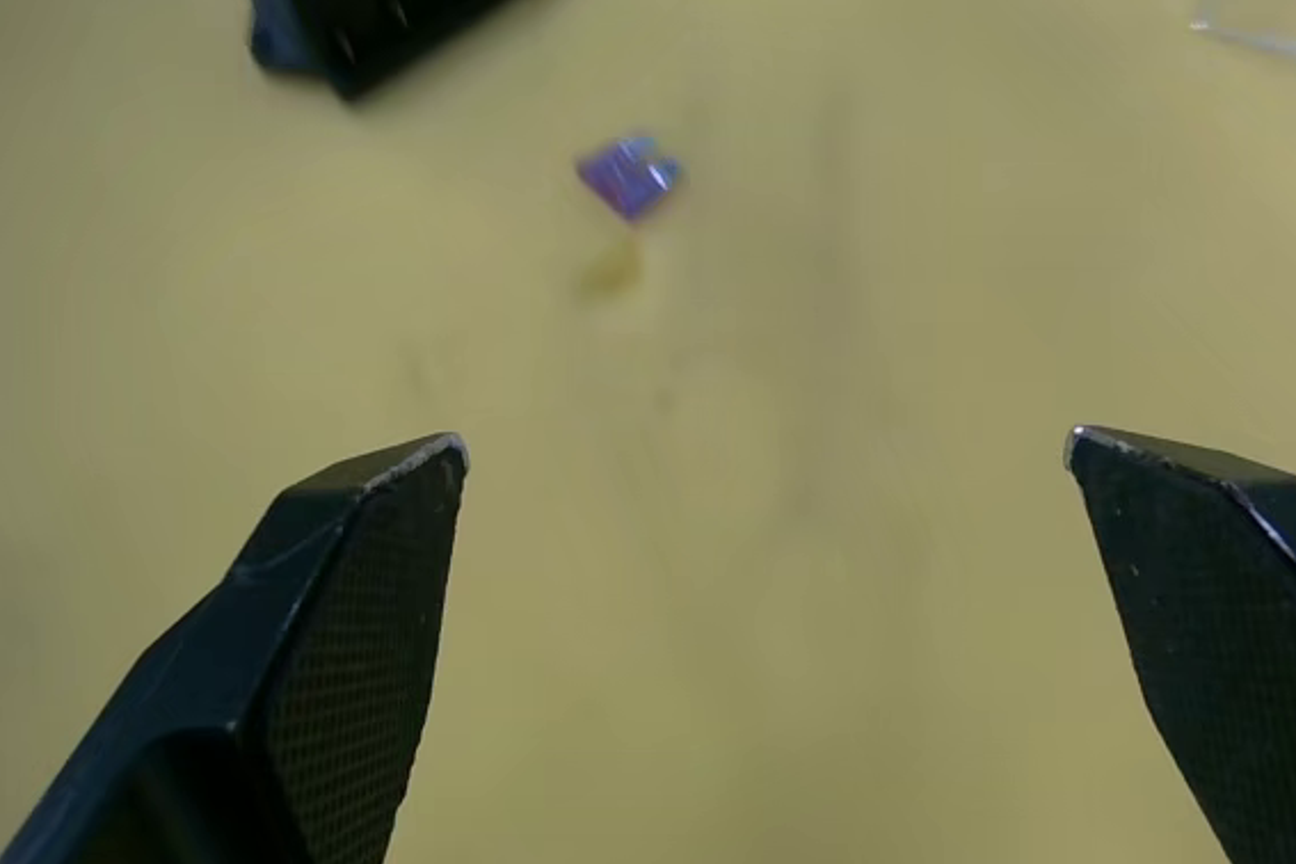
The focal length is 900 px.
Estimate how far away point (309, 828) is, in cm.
6.2
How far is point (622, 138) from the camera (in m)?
0.194
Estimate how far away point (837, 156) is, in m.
0.187
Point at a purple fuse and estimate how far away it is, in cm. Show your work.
Pixel: (632, 177)
Edge pixels: (603, 197), (655, 146)
Apparent size = sqrt((655 - 603)^2 + (197 - 146)^2) = 73 px
Real size ≈ 1.6 cm
Distance from the camera = focal length * real size / apparent size = 900 * 1.6 / 73 = 19.7 cm
